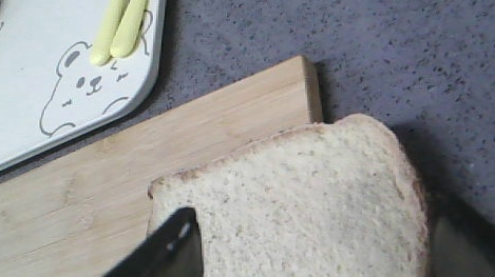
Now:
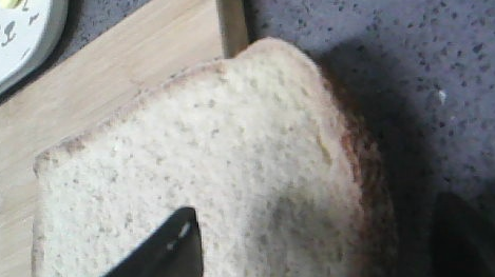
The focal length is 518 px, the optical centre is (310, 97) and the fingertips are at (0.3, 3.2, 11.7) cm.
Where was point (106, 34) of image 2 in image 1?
[205, 96]
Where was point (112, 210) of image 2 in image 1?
[224, 222]
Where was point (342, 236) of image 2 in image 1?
[412, 245]
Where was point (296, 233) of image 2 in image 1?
[377, 242]
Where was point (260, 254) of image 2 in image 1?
[349, 255]
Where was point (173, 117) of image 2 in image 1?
[280, 160]
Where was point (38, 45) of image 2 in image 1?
[135, 96]
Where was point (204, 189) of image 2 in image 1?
[305, 210]
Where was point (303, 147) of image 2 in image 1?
[383, 187]
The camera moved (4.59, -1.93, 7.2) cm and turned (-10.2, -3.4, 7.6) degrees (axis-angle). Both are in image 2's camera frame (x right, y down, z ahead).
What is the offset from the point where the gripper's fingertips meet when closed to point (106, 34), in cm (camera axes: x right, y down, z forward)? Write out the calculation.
Same point in image 1: (205, 96)
Lens distortion: small
Corrected for the turn = (205, 96) rotated by (10.2, 3.4, -7.6) degrees = (230, 16)
Disparity in x = 230 - 106 = 124 px
Pixels from centre = 230 - 310 = -80 px
Depth = (focal length × move right - pixels from centre × move ahead) / disparity = (518 × 4.59 - (-80) × 7.2) / 124 = (2377.62 - (-576)) / 124 = 2953.62 / 124 = 23.8 cm
Right of the camera = (x - centre x) × depth / focal length = (106 - 310) × 23.8 / 518 = -9.4 cm
Down from the camera = (y - centre y) × depth / focal length = (34 - 97) × 23.8 / 518 = -2.9 cm
Offset = (right, down, depth) - fingertips = (-9.4, -2.9, 23.8) - (0.3, 3.2, 11.7) = (-9.7, -6.1, 12.1) cm
Between the fingers? no
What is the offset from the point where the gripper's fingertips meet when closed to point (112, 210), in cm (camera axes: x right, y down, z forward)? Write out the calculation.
Same point in image 1: (224, 222)
Lens distortion: small
Corrected for the turn = (224, 222) rotated by (10.2, 3.4, -7.6) degrees = (268, 135)
Disparity in x = 268 - 112 = 156 px
Pixels from centre = 268 - 310 = -42 px
Depth = (focal length × move right - pixels from centre × move ahead) / disparity = (518 × 4.59 - (-42) × 7.2) / 156 = (2377.62 - (-302.4)) / 156 = 2680.02 / 156 = 17.2 cm
Right of the camera = (x - centre x) × depth / focal length = (112 - 310) × 17.2 / 518 = -6.6 cm
Down from the camera = (y - centre y) × depth / focal length = (210 - 97) × 17.2 / 518 = 3.8 cm
Offset = (right, down, depth) - fingertips = (-6.6, 3.8, 17.2) - (0.3, 3.2, 11.7) = (-6.9, 0.6, 5.5) cm
Between the fingers? no
